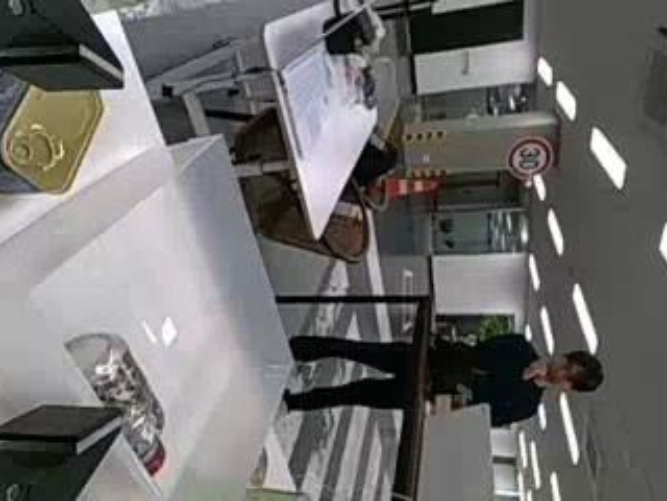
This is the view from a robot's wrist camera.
How much distance separates the camera from the surface at [134, 245]? Answer in centimetres.
Answer: 46.2 cm
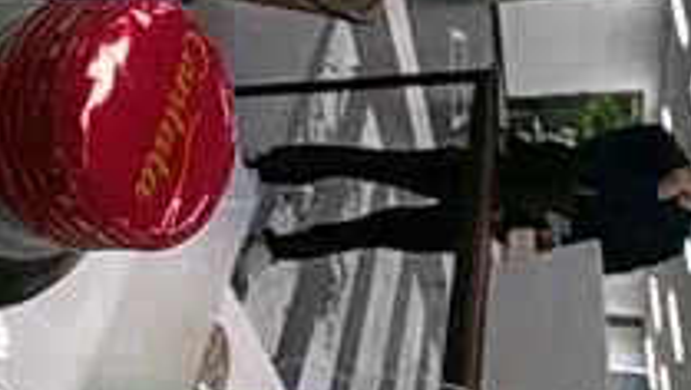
How much distance separates the camera from the surface at [388, 44]? Answer in centimetres.
Answer: 519.9 cm
